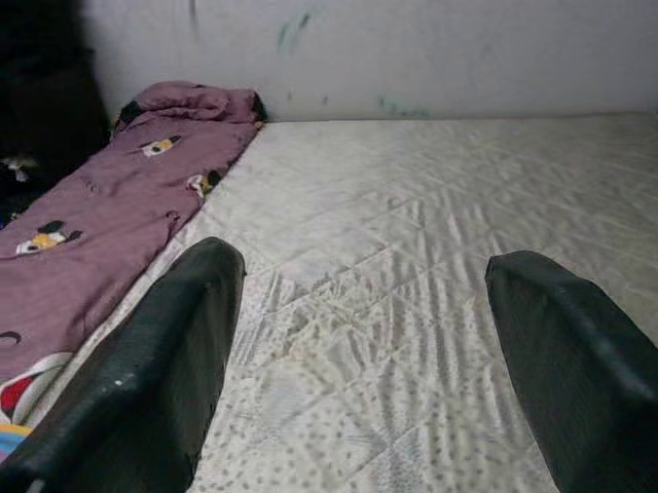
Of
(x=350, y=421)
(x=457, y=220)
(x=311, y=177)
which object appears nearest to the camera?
(x=350, y=421)

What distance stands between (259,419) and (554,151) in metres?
1.032

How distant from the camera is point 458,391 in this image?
0.542m

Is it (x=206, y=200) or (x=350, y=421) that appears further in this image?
(x=206, y=200)

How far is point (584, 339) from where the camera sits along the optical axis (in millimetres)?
65

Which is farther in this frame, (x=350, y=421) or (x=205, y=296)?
(x=350, y=421)

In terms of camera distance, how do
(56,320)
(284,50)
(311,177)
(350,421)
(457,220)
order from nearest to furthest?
(350,421), (56,320), (457,220), (311,177), (284,50)

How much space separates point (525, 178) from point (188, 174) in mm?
844

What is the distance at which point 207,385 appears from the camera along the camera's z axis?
0.077m

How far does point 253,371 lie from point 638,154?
3.670 ft

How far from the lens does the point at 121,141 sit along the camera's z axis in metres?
1.299

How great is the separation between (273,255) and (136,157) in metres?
0.639

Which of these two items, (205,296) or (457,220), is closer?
(205,296)

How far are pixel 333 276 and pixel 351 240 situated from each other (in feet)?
0.373

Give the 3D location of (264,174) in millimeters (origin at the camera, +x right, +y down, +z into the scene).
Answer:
(-173, -181, 1117)

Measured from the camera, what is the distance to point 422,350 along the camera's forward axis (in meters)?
0.601

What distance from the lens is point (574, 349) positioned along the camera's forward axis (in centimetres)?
6.8

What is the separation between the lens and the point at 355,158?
1.161 m

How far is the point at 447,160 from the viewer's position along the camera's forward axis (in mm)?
1114

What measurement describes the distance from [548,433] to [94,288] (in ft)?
2.599

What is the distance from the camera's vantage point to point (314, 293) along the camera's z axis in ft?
2.353

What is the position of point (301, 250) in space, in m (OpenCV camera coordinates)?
(-0.055, 0.016, 0.821)

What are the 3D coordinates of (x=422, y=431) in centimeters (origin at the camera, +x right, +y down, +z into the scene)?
(11.1, 22.9, 50.1)
